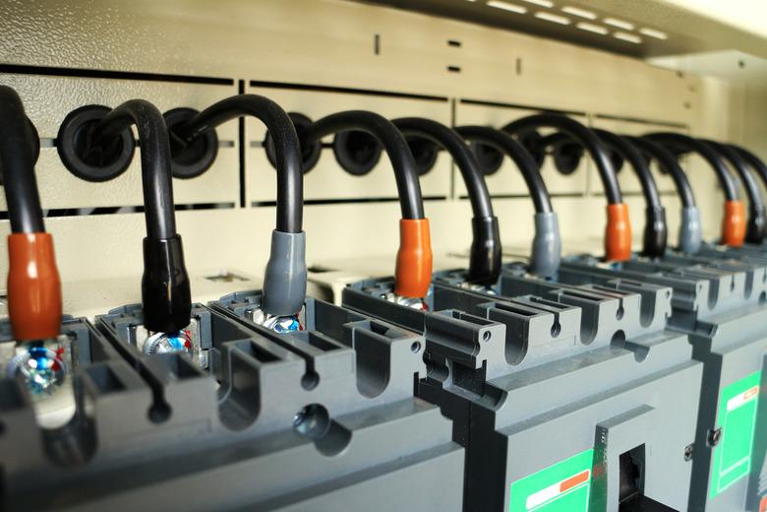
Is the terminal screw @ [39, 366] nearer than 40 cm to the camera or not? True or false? True.
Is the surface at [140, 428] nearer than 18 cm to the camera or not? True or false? False.
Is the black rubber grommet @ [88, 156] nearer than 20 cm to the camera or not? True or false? False.
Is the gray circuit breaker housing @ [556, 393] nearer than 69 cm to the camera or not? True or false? True.
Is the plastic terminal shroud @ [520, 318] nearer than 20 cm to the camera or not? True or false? False.
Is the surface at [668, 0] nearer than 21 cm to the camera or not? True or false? False.
